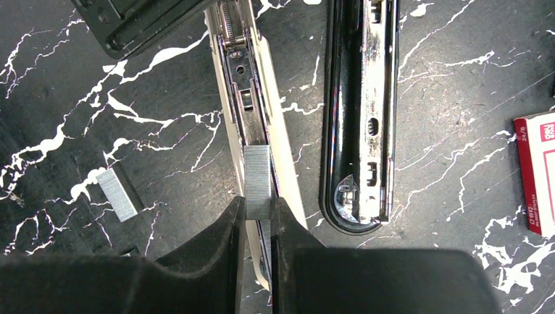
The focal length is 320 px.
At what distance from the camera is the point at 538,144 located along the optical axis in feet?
0.562

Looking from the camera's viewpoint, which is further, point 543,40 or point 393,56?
point 543,40

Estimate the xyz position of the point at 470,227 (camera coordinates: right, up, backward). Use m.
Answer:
(0.116, -0.042, -0.187)

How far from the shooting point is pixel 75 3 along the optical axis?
0.084m

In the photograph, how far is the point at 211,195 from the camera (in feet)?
0.628

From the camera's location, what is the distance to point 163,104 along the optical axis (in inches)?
7.40

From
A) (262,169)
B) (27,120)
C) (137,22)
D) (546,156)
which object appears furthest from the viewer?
(27,120)

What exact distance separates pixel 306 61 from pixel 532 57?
12.7 centimetres

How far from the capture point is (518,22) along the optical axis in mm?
177

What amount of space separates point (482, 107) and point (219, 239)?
17.0 centimetres

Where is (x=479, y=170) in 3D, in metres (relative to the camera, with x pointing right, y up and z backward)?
(0.119, -0.008, -0.184)

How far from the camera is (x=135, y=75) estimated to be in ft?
0.614

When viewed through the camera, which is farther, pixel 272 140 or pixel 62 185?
pixel 62 185

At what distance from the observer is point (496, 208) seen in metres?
0.185

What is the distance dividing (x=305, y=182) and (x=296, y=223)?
0.085 metres

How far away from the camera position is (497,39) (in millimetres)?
178

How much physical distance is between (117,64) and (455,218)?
8.73 inches

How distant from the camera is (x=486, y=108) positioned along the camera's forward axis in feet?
0.594

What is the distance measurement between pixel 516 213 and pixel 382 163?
3.90 inches

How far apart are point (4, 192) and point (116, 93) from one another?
9.8cm

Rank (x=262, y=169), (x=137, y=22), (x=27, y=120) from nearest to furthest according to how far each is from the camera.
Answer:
(x=137, y=22) → (x=262, y=169) → (x=27, y=120)

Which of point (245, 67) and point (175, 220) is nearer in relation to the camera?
point (245, 67)

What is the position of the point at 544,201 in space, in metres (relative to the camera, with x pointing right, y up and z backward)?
(0.149, -0.025, -0.174)
